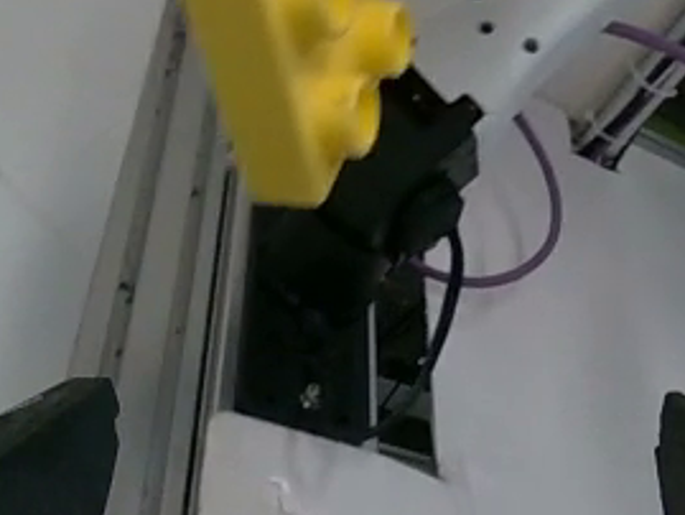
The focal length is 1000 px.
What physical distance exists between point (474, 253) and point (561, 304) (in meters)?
0.070

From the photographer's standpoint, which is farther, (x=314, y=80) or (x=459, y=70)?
(x=459, y=70)

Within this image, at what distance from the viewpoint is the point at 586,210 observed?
0.771 metres

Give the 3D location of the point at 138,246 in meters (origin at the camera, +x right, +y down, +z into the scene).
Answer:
(-0.108, -0.006, 0.546)

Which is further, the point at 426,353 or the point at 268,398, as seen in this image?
the point at 426,353

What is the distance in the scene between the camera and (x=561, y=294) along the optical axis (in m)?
0.679

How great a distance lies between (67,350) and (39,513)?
0.356 metres

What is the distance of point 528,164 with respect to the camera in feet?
2.522

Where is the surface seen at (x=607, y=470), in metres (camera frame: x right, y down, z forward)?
(0.159, 0.127, 0.583)

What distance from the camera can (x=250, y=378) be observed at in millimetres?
493

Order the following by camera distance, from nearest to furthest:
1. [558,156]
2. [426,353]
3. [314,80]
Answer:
1. [314,80]
2. [426,353]
3. [558,156]

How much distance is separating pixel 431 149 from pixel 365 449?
0.159 m

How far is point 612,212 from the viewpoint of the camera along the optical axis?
787 mm

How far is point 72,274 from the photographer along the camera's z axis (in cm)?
50.2

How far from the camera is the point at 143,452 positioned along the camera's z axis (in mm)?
463

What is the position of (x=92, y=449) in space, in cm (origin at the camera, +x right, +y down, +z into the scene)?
(-3.6, 2.8, 14.5)

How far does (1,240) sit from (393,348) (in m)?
0.212

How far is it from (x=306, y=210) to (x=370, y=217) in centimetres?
5.8

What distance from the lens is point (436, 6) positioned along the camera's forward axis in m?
0.765

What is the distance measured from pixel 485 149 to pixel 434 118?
36 mm

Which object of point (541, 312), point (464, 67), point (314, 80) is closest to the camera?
point (314, 80)

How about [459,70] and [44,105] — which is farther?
[44,105]

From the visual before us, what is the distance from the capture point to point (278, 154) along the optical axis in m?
0.115
